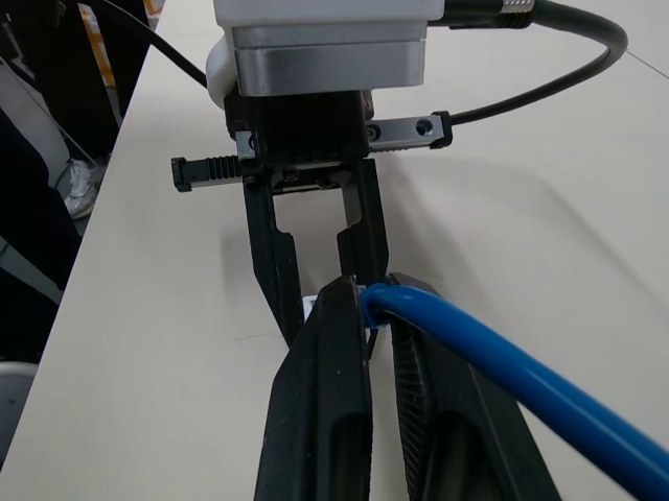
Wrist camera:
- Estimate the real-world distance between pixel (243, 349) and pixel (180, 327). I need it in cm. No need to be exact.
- 3 centimetres.
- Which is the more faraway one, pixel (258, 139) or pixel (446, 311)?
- Pixel (258, 139).
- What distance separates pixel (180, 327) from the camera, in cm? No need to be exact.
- 19 centimetres.
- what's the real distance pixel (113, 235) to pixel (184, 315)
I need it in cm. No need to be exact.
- 7 centimetres.
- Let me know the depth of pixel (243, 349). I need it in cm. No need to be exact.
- 18 centimetres.
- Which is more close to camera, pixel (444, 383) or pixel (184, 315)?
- Pixel (444, 383).
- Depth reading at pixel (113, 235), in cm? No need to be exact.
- 23 centimetres.
